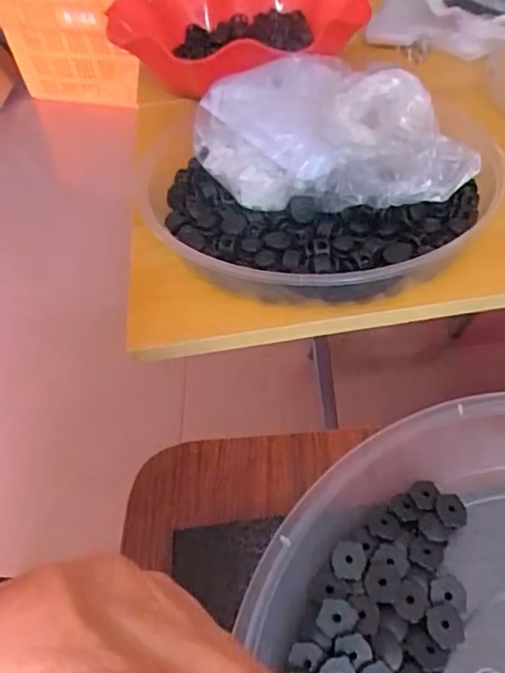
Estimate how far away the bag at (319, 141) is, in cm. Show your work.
Opposite edges: (194, 153), (478, 153)
Physical size ≈ 18.5 cm
Apparent size = 478 − 194 = 284 px
Focal length ≈ 600 px
Depth = focal length × physical size ÷ apparent size = 600 × 18.5 ÷ 284 = 39.1 cm
